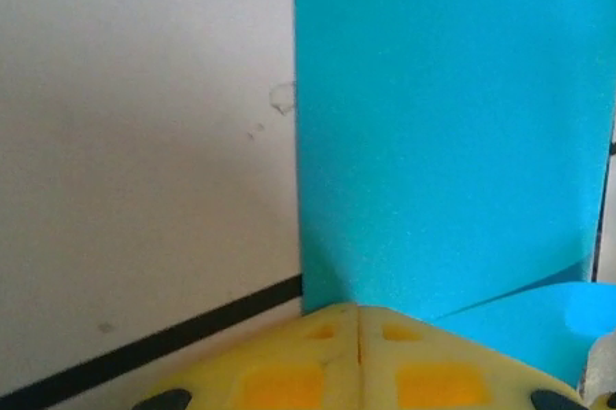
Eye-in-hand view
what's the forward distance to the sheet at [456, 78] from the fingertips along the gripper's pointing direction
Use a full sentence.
Along where the gripper points, the separation between its tips and the sheet at [456, 78] is 1.1 in.
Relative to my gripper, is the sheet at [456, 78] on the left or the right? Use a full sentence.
The side of the gripper that the sheet at [456, 78] is on is the right.
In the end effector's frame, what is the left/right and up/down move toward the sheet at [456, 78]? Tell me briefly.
Go 0.8 in to the right and 1.4 in up.
